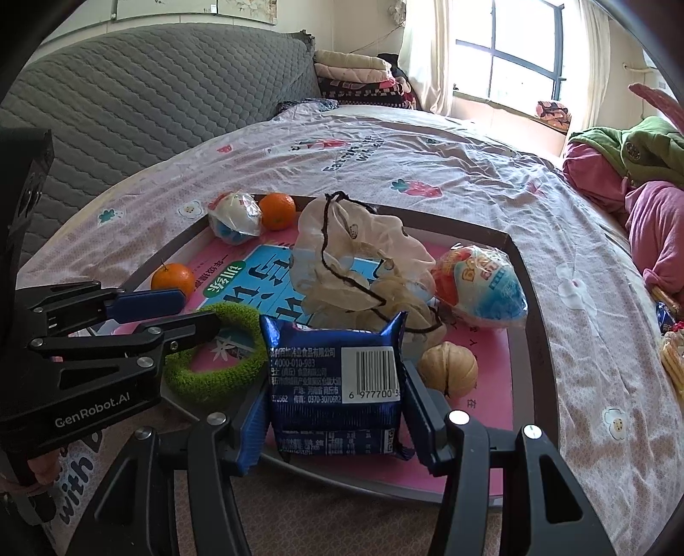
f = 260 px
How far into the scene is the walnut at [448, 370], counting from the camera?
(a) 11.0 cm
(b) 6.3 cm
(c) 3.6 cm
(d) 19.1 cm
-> a
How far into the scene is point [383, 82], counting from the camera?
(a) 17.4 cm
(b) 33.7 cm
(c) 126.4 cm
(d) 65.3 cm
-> c
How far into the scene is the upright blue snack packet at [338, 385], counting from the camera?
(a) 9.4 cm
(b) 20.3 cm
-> a
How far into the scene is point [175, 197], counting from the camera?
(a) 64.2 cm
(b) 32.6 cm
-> b
